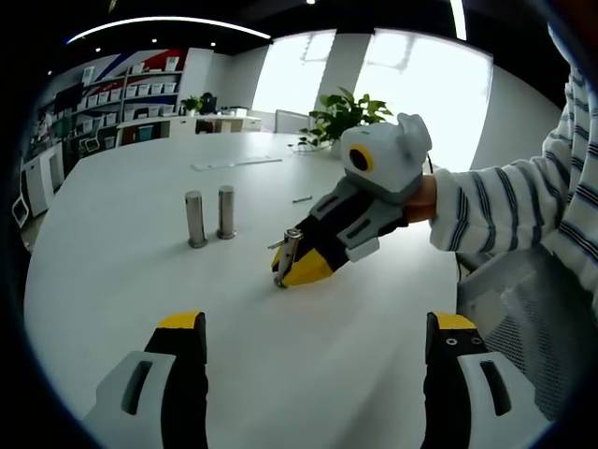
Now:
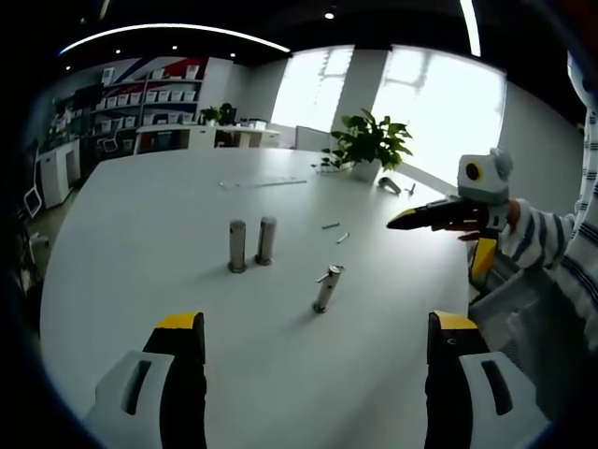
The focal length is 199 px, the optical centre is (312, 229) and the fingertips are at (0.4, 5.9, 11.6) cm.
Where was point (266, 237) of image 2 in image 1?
[225, 208]
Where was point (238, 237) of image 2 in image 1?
[194, 209]
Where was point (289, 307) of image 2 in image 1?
[248, 280]
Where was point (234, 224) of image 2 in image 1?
[189, 195]
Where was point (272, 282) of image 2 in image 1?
[233, 254]
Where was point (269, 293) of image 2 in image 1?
[228, 266]
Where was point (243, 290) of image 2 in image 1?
[203, 264]
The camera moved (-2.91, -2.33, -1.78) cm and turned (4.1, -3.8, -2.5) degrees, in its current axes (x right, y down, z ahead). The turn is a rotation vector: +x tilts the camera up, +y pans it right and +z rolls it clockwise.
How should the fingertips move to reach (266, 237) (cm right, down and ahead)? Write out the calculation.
Match in image 1: (225, 208)
Lens distortion: too large to triangulate
Depth: about 24.4 cm
Right of the camera = (x - centre x) * depth / focal length = (266 - 312) * 24.4 / 199 = -5.6 cm
Down from the camera = (y - centre y) * depth / focal length = (237 - 229) * 24.4 / 199 = 1.0 cm
From the fingertips = (right, down, depth) - fingertips = (-5.6, 1.0, 24.4) - (0.4, 5.9, 11.6) = (-6.0, -4.9, 12.8) cm
If I closed now, would that point be between the fingertips? no
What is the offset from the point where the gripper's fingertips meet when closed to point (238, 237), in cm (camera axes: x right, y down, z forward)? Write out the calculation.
Match in image 1: (194, 209)
Lens distortion: too large to triangulate
Depth: about 21.4 cm
Right of the camera: about -8.4 cm
Down from the camera: about 1.0 cm
From the fingertips = (right, down, depth) - fingertips = (-8.4, 1.0, 21.4) - (0.4, 5.9, 11.6) = (-8.8, -4.9, 9.8) cm
If I closed now, would that point be between the fingertips? no
